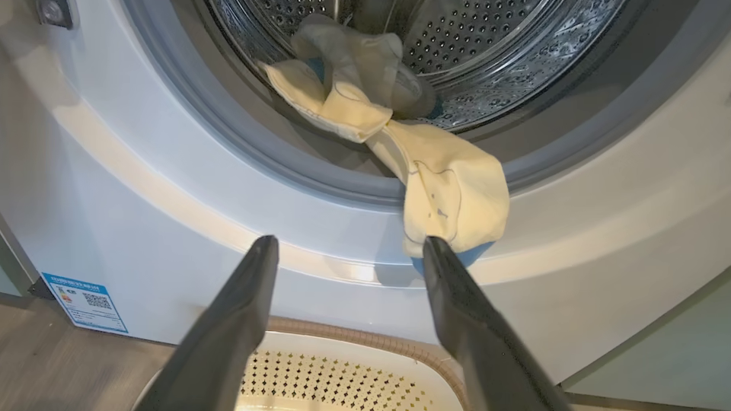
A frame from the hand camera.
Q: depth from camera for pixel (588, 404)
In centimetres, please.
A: 55.1 cm.
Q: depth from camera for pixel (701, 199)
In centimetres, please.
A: 24.4 cm.
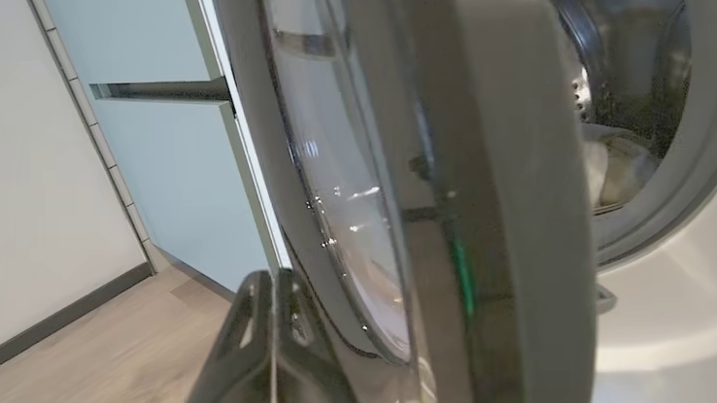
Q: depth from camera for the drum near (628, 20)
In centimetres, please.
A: 28.2 cm.
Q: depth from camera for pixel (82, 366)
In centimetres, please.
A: 96.5 cm.
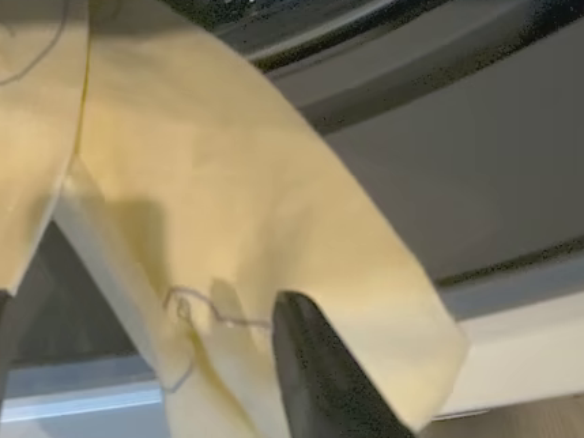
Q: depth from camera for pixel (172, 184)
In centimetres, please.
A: 17.5 cm.
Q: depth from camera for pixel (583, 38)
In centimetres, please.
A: 16.0 cm.
